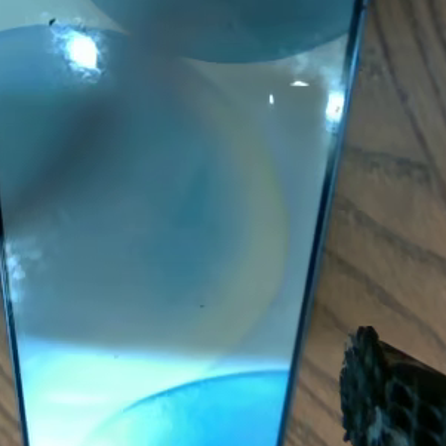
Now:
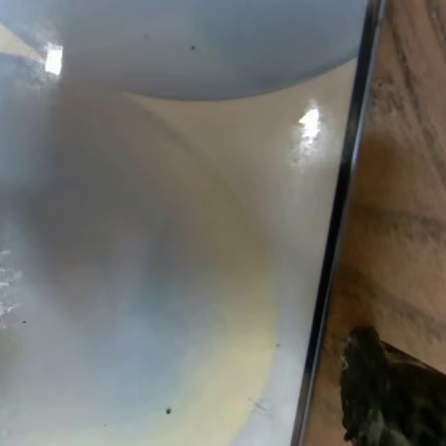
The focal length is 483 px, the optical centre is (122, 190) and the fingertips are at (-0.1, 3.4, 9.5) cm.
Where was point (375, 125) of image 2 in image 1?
[362, 86]
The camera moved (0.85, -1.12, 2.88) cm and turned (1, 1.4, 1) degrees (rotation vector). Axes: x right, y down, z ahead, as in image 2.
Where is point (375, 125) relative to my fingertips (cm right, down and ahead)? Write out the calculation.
Same point in image 1: (362, 86)
Lens distortion: small
With the camera's turn undone = (362, 86) rotated by (-1, -1.4, -1) degrees = (345, 92)
Disparity in y = 92 - 125 = -33 px
Pixels from centre = 92 - 190 = -98 px
Depth = (focal length * move down - pixels from centre * move ahead) / disparity = (483 * (-1.12) - (-98) * 2.88) / (-33) = (-540.96 - (-282.24)) / (-33) = -258.72 / (-33) = 7.8 cm
Right of the camera = (x - centre x) * depth / focal length = (375 - 122) * 7.8 / 483 = 4.1 cm
Down from the camera = (y - centre y) * depth / focal length = (125 - 190) * 7.8 / 483 = -1.0 cm
From the fingertips = (right, down, depth) - fingertips = (4.1, -1.0, 7.8) - (-0.1, 3.4, 9.5) = (4.2, -4.4, -1.7) cm
Between the fingers? no
